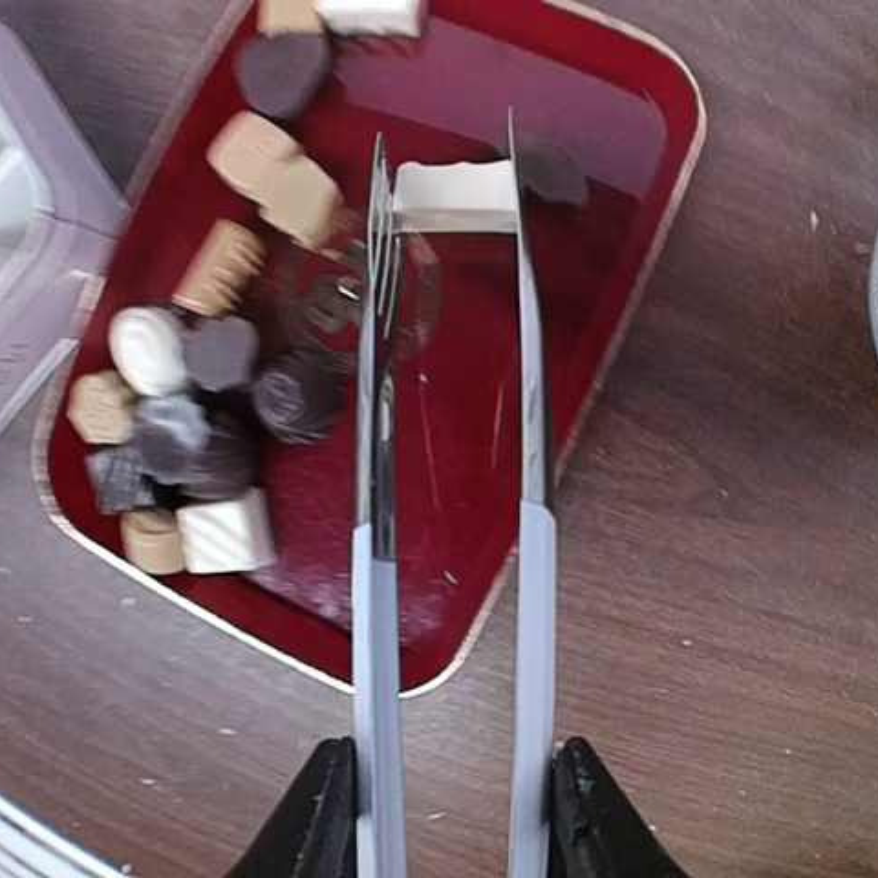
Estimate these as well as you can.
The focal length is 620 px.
[request] Report fingertip-to-chocolate at pixel <222, 350> range. Use a full sentence.
[reply] From the end effector fingertips to the chocolate at pixel <222, 350> it is 5.7in.
[request] Tell me the horizontal and vertical moves to align the end effector with the dark red tray at pixel <633, 96>. Use a full sentence.
[reply] The alignment correction needed for the dark red tray at pixel <633, 96> in the gripper frame is 2.5in to the right and 4.7in up.
[request] Camera distance of the dark red tray at pixel <633, 96>? Use a full sentence.
[reply] The depth of the dark red tray at pixel <633, 96> is 7.5in.
